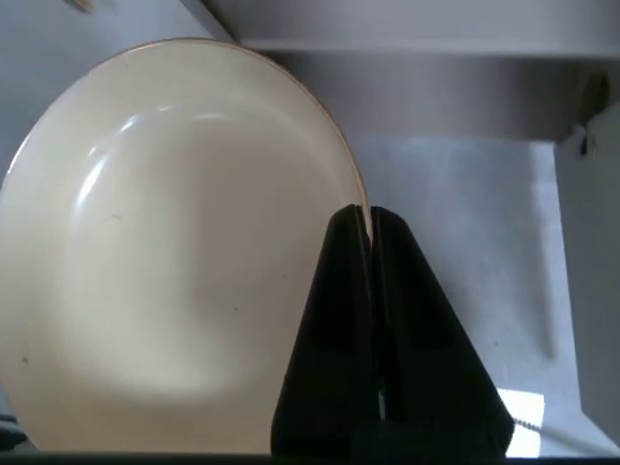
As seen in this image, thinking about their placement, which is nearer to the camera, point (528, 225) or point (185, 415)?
point (185, 415)

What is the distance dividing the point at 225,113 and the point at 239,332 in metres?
0.096

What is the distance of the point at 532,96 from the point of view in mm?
627

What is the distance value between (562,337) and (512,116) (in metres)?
0.403

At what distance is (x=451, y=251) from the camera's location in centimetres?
77.7

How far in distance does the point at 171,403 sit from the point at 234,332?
0.041 m

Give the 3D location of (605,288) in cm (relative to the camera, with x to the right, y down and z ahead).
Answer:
(36.0, 6.9, 49.1)

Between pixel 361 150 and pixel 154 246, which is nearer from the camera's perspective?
pixel 154 246

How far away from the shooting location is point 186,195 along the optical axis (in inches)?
7.66

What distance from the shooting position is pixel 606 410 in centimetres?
53.4

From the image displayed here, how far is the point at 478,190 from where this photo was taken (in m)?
0.767

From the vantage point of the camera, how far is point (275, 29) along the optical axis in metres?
0.438

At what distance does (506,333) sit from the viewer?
2.454ft

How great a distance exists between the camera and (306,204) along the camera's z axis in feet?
0.579

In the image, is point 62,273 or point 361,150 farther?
point 361,150

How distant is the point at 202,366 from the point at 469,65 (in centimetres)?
63.5

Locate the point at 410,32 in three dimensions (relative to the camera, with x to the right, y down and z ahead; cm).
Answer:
(9.7, -19.3, 40.2)
